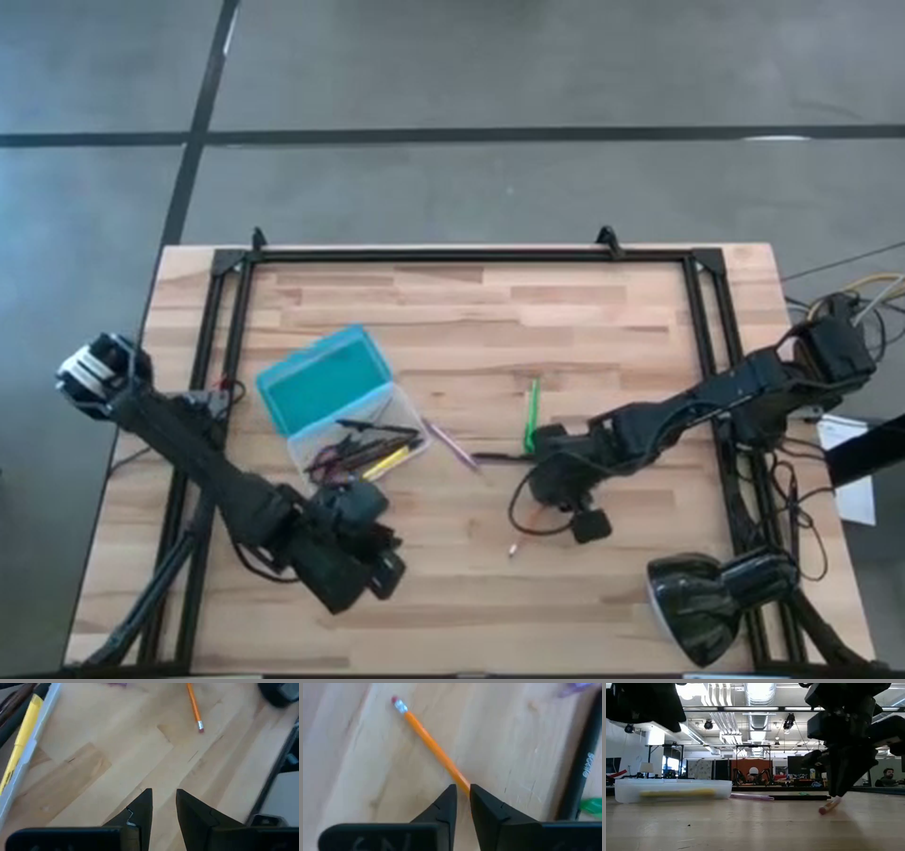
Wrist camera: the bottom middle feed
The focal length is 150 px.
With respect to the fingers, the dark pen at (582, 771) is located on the right.
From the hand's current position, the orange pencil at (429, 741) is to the left.
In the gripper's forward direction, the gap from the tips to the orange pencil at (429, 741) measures 1.0 in.
